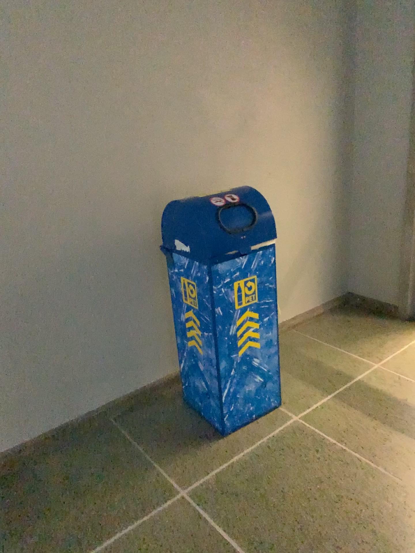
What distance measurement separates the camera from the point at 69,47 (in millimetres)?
1853

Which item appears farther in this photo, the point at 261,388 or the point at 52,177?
the point at 261,388

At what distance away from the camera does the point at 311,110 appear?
279cm

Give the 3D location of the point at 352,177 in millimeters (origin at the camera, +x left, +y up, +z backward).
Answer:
(-987, 632, -3121)

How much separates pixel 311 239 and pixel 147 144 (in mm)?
1372

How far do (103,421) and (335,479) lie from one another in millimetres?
1123

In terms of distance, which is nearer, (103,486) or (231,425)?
(103,486)

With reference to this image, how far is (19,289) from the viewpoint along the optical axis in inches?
76.6

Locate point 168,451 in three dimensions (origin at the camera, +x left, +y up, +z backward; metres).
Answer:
(0.17, -0.82, -2.08)

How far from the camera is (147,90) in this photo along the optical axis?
211cm

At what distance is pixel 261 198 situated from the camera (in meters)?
2.06

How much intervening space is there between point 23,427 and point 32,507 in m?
0.37

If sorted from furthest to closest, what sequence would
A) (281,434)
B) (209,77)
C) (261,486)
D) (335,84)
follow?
(335,84)
(209,77)
(281,434)
(261,486)

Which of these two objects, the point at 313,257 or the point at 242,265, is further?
the point at 313,257

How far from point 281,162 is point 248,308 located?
43.6 inches

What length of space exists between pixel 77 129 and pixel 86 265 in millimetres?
598

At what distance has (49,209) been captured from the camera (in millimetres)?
1952

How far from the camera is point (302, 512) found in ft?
5.62

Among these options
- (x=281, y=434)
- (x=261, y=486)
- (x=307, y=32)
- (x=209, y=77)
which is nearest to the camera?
(x=261, y=486)

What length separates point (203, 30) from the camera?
2217 mm

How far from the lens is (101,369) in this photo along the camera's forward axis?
230 cm

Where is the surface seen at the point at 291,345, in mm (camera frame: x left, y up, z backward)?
(-531, -469, -2869)

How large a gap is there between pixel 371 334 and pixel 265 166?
4.17 feet
